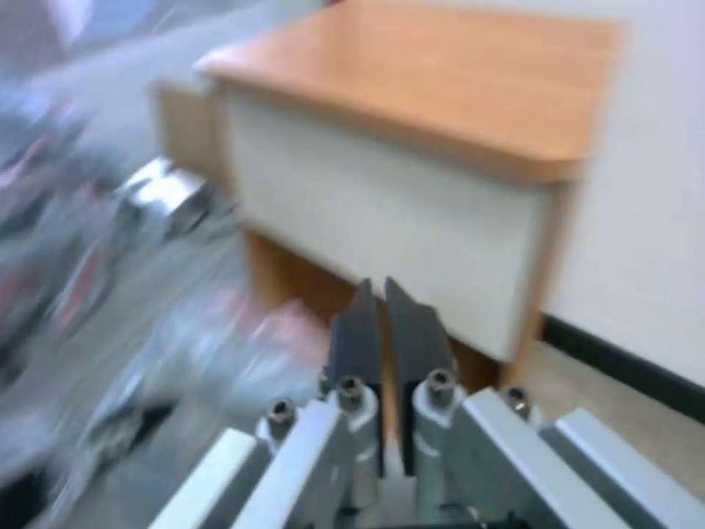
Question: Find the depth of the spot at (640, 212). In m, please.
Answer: 0.554

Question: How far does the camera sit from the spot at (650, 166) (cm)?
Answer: 52.2

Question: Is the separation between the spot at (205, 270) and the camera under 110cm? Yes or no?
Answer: yes

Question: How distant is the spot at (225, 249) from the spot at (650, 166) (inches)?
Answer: 33.4

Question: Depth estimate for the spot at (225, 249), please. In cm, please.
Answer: 89.5

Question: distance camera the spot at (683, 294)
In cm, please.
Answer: 56.9

